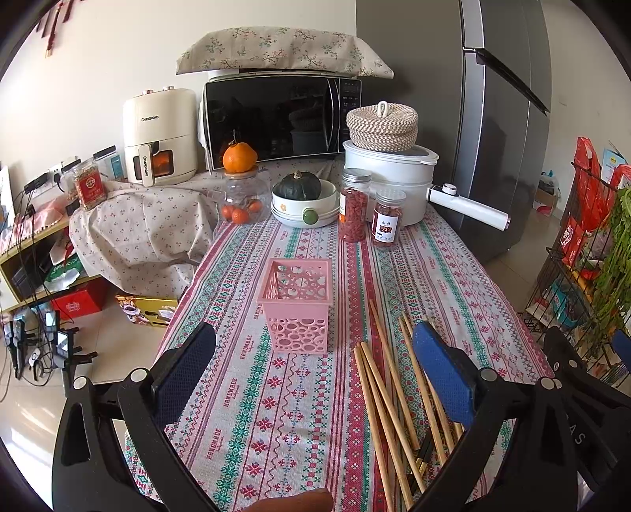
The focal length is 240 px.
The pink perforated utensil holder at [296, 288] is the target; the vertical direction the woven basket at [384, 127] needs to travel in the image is down.
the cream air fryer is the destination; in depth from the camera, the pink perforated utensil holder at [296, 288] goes farther
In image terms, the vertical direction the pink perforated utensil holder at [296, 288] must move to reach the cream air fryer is up.
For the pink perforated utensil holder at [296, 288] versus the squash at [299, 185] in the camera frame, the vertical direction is down.
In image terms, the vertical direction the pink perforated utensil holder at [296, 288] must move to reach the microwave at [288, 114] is up.
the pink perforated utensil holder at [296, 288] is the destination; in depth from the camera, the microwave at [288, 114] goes closer
